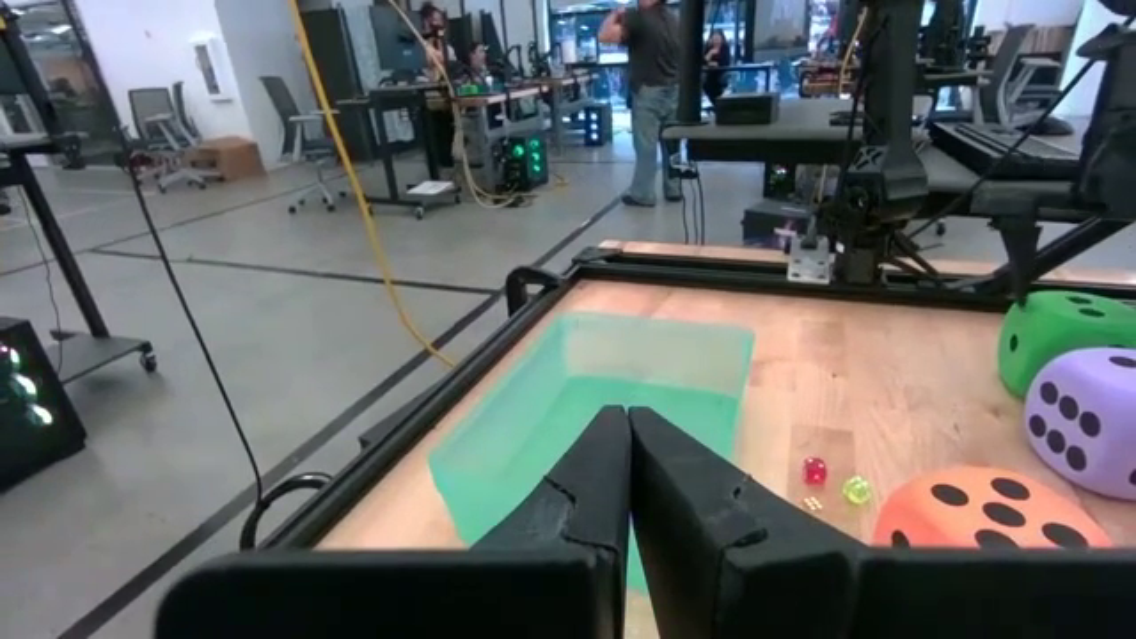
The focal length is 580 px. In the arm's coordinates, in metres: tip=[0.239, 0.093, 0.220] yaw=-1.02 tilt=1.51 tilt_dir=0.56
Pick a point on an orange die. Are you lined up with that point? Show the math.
Orange die: at (968, 506)
Going straight down, the gripper lands: below the picture
Gap right in the picture ≈ 0.177 m
Gap up in the picture ≈ 0.134 m
Picture right, in the arm's axes = (cos(yaw), sin(yaw)) = (cos(-1.02), sin(-1.02)) = (0.523, -0.852)
Picture up, in the arm's axes = (-sin(yaw), cos(yaw)) = (0.852, 0.523)
Move = gap right × picture right + gap up × picture up = 0.177 × (0.523, -0.852) + 0.134 × (0.852, 0.523) = (0.207, -0.081) m
Target = tip + move = (0.239, 0.093) + (0.207, -0.081) = (0.446, 0.012) m
Distance to move = √(0.207² + (-0.081)²) = 0.222 m
Lined up (within 0.02 m)? 0.222 ≥ 0.02, so no
